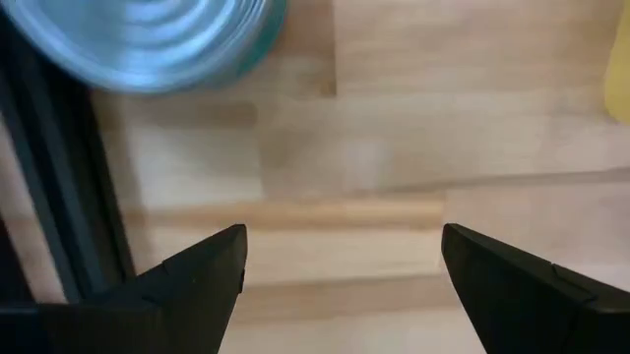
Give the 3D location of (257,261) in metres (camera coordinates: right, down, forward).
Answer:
(-0.029, 0.039, 0.153)

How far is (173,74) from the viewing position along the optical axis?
0.096m

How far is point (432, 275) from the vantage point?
0.155 m

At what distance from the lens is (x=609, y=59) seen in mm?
126

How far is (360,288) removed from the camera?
15.8cm

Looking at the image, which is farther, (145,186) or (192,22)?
(145,186)

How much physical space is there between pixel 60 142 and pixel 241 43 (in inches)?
3.33

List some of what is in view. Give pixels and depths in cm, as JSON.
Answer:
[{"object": "teal can", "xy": [148, 39], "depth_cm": 9.3}]

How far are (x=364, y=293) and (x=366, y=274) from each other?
1.1cm

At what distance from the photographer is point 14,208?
0.144 metres

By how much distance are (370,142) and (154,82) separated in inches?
3.29

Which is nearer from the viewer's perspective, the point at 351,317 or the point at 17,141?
the point at 17,141

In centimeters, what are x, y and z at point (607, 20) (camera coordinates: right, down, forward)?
(11.1, -6.2, 12.2)

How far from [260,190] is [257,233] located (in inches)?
0.85

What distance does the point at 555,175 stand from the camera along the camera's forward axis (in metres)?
0.140

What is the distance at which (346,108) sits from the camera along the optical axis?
13.2cm

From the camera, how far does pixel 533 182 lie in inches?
5.56

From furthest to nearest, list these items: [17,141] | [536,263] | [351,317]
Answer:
[351,317] > [17,141] > [536,263]
